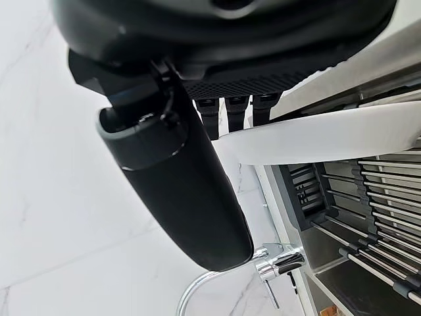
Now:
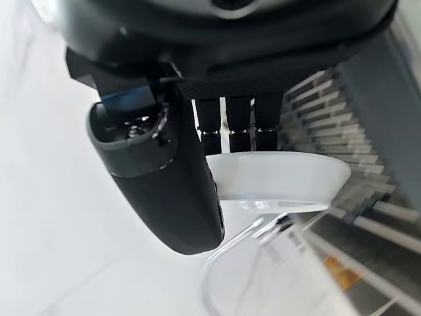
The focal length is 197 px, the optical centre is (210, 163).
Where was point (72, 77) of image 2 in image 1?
on the gripper
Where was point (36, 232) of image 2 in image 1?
[30, 201]
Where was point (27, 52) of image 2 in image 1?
hidden
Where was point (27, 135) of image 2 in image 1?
[47, 96]
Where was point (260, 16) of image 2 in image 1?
on the gripper
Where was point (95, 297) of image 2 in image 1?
[74, 285]
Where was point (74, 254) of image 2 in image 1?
[64, 234]
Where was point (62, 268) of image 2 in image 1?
[47, 246]
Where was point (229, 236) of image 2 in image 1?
hidden
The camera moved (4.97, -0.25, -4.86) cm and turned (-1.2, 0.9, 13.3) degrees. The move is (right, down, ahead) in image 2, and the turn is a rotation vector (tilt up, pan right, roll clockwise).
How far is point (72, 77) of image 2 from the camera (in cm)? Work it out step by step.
Match in image 1: it moves with the camera, so can't triangulate
Depth by eye ~ 4.9 cm
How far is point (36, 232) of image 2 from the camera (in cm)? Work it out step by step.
Match in image 1: (30, 201)
Lens distortion: small
Corrected for the turn = (30, 201) rotated by (1.2, -0.9, -13.3) degrees = (39, 238)
Shift in y = 238 - 232 = 6 px, too small to triangulate
Depth by eye ~ 53.2 cm
